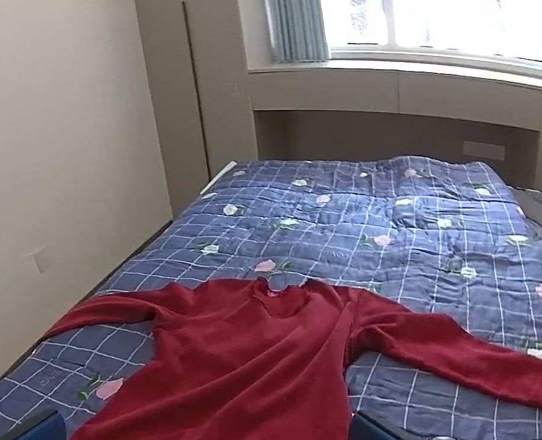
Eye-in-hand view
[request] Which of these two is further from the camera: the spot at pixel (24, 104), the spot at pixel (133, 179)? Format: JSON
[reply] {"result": "spot at pixel (133, 179)"}
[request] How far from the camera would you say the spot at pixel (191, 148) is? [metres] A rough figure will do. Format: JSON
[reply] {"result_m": 2.3}
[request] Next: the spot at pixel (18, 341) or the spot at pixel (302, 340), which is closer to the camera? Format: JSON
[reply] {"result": "spot at pixel (302, 340)"}
